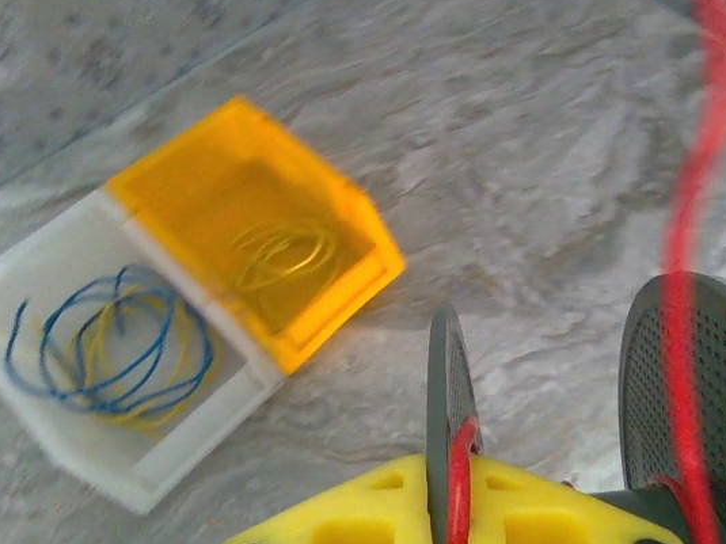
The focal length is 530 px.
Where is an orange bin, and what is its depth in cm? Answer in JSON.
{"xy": [287, 244], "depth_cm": 42.5}
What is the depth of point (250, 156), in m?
0.449
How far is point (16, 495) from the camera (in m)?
0.357
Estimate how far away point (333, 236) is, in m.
0.442
